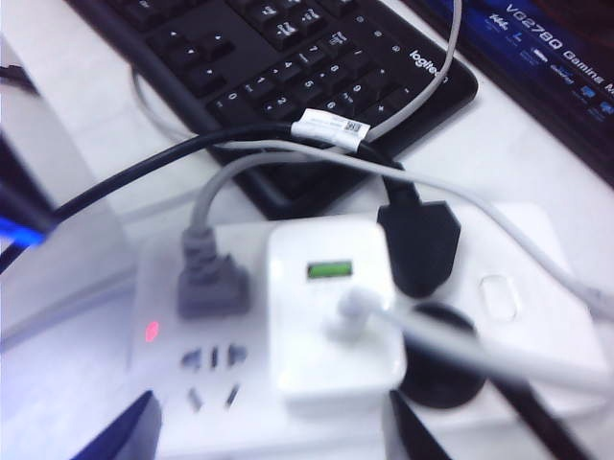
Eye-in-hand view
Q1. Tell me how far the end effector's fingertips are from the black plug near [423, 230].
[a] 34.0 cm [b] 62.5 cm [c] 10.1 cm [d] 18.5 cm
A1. [c] 10.1 cm

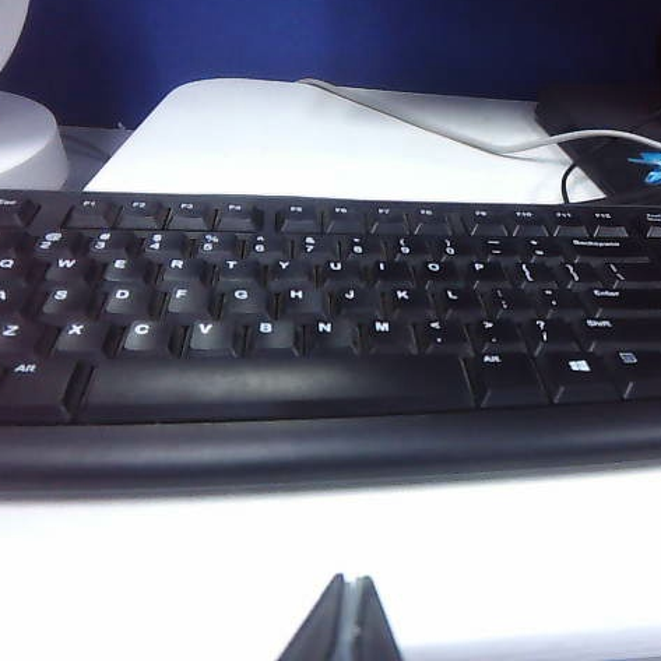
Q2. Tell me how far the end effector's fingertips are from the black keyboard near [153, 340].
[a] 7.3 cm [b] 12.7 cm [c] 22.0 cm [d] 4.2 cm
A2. [b] 12.7 cm

